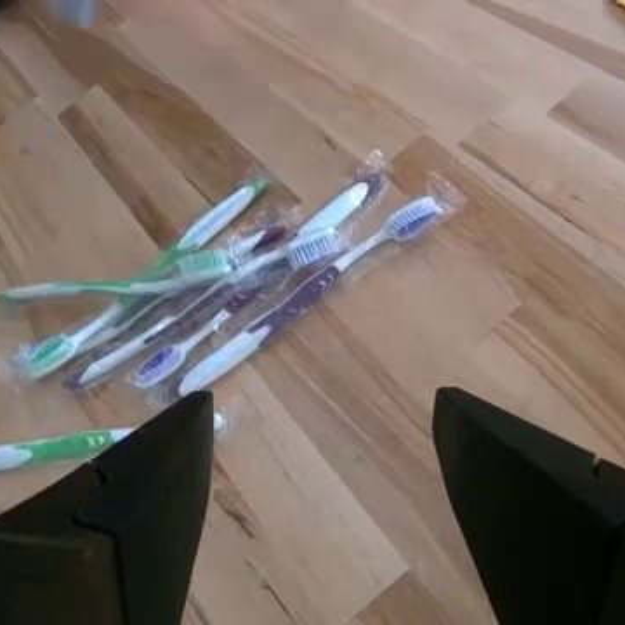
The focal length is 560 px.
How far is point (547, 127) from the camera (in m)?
0.317
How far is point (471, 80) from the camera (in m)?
0.347
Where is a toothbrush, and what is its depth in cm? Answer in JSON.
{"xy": [410, 223], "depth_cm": 31.2}
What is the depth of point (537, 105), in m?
0.326
